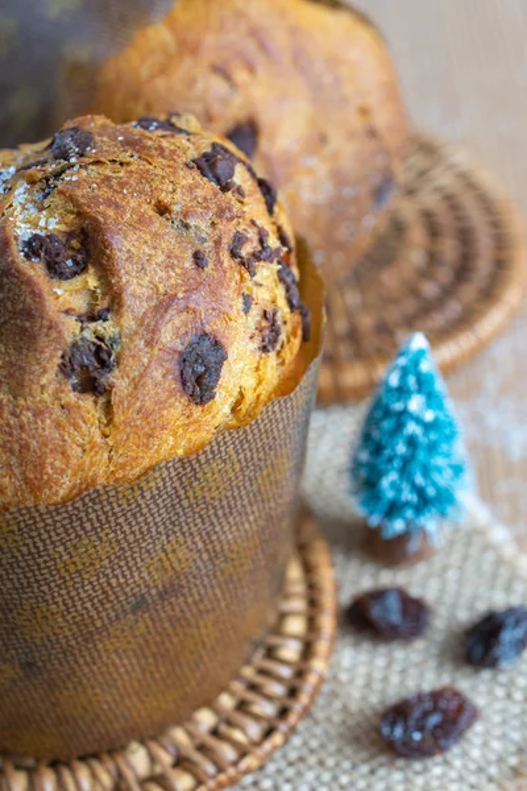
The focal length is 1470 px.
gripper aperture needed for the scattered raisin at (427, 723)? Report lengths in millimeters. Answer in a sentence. For the scattered raisin at (427, 723), the width is 11 millimeters.
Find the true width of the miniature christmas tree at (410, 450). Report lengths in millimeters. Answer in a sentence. The estimated width of the miniature christmas tree at (410, 450) is 19 millimeters.
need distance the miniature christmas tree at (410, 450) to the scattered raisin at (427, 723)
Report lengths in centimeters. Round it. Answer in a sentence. The direct distance between the miniature christmas tree at (410, 450) and the scattered raisin at (427, 723) works out to 5 centimeters.
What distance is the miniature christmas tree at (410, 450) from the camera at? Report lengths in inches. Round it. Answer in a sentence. Looking through the camera, the miniature christmas tree at (410, 450) is about 11 inches away.
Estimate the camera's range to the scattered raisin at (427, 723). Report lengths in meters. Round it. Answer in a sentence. The distance between the lens and the scattered raisin at (427, 723) is 0.25 meters.
